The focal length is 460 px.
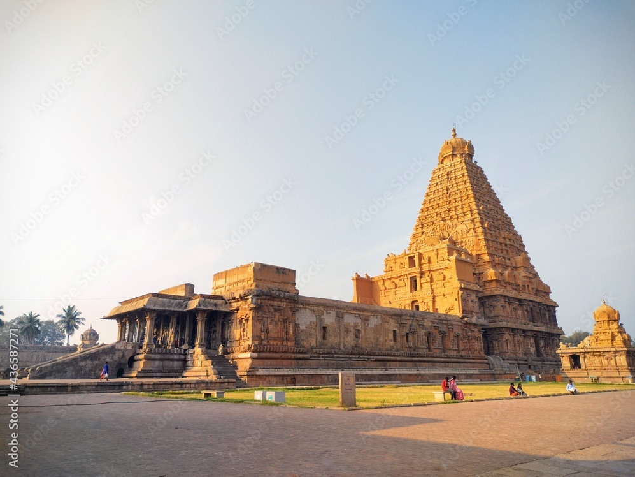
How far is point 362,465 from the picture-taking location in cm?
666

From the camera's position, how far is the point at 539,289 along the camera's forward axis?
6132cm

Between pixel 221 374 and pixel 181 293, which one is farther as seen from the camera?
pixel 181 293

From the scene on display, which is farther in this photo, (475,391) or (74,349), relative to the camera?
(74,349)

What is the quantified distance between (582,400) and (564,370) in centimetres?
3565

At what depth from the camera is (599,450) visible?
7811mm

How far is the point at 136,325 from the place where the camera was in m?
36.4

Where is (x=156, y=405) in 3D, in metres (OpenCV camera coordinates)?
(-5.36, 5.59, 15.28)

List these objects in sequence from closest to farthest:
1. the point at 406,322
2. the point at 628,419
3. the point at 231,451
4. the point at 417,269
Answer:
the point at 231,451
the point at 628,419
the point at 406,322
the point at 417,269

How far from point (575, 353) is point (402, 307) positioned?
750 inches

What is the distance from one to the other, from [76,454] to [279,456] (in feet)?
10.7

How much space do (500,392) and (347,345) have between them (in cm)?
1341

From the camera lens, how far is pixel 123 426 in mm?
10362

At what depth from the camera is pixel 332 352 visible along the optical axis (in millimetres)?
34809

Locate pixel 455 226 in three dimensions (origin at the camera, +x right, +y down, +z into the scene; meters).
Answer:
(18.56, -1.65, 61.67)

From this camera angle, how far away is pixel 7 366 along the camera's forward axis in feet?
118

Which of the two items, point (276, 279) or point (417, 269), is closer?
point (276, 279)

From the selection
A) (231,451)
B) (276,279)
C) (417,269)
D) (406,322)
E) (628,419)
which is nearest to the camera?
(231,451)

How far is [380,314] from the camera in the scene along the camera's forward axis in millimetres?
39243

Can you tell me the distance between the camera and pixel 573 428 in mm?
10361

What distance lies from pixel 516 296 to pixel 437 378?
67.4ft

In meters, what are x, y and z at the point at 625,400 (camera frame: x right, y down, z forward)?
(12.92, 6.80, 19.16)

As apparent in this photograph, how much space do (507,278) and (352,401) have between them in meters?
45.8
